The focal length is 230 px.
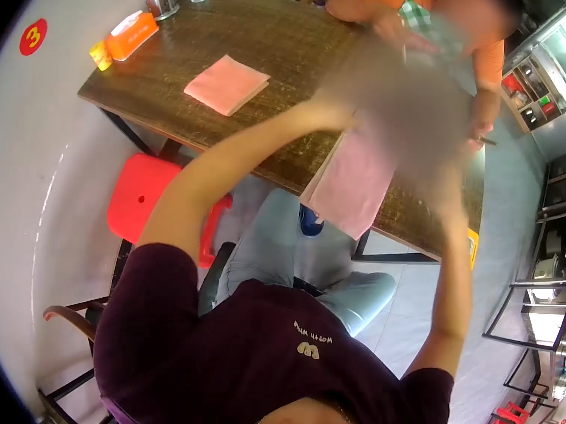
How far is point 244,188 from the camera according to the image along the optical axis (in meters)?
1.158

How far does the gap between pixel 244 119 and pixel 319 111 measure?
17.4 cm

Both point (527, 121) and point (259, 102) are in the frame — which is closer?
point (259, 102)

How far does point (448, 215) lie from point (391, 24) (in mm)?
407

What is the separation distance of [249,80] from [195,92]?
0.116 m

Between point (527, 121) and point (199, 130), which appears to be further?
point (527, 121)

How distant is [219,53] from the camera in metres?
0.443

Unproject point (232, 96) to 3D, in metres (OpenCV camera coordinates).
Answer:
(-0.105, -0.222, 0.397)

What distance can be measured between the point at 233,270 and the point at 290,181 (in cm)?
31.1

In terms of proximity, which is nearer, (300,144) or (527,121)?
(300,144)

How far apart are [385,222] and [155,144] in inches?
38.54

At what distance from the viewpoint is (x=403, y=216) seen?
403 mm

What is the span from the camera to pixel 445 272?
0.895 feet

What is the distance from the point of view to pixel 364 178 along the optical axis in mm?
409

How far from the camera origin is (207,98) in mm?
400

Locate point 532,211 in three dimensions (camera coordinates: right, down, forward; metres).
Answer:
(2.945, 0.017, 1.491)

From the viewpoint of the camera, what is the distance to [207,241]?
107.3cm

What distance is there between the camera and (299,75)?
0.442 m

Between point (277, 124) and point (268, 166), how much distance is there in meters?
0.116

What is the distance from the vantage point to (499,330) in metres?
0.955

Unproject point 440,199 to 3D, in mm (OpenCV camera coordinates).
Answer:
(216, -17, 264)
